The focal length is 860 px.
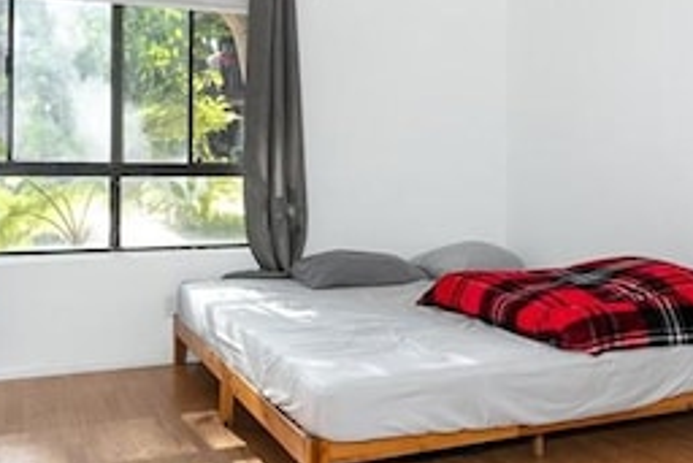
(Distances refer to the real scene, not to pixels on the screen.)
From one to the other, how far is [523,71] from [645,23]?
1.12 m

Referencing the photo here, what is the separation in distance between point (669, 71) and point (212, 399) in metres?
2.65

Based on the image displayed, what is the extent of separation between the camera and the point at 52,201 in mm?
4484

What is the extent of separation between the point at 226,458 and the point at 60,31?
242 centimetres

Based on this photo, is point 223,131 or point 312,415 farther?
point 223,131

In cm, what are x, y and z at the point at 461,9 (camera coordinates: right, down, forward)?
(72, -139, 521)

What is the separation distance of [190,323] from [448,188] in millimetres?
1870

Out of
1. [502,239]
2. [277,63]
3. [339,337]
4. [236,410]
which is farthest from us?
[502,239]

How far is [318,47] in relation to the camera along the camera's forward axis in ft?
16.0

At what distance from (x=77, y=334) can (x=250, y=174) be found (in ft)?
3.88

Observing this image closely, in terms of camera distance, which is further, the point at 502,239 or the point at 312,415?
the point at 502,239

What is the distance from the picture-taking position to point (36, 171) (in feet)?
14.5

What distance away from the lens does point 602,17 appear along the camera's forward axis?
14.6 feet

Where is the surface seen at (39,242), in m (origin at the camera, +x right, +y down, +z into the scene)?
(-1.55, 0.04, 4.48)

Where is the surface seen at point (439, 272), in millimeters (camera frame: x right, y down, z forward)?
(518, 210, 4690)

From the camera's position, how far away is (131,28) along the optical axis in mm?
4566

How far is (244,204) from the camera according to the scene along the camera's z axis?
15.3ft

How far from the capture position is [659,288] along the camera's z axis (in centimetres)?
337

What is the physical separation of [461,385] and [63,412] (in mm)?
1905

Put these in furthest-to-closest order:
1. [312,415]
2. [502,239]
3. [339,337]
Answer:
[502,239], [339,337], [312,415]

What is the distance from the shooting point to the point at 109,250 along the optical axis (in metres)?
4.58

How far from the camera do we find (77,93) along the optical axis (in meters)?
4.48

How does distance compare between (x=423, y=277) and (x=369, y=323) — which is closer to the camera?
(x=369, y=323)
